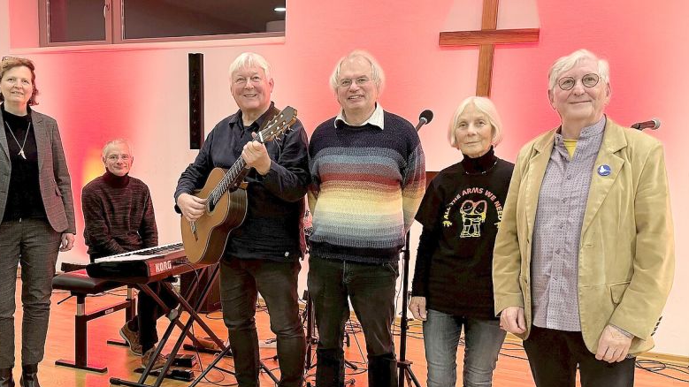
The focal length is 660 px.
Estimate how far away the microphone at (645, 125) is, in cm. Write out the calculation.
Edges: (631, 128), (660, 121)
Actual span parallel to the image plane ≈ 10.8 cm
Span in pixels = √((660 - 631)² + (128 - 121)²) = 30 px
Depth = focal length × actual span / span in pixels = 660 × 10.8 / 30 = 237.6 cm
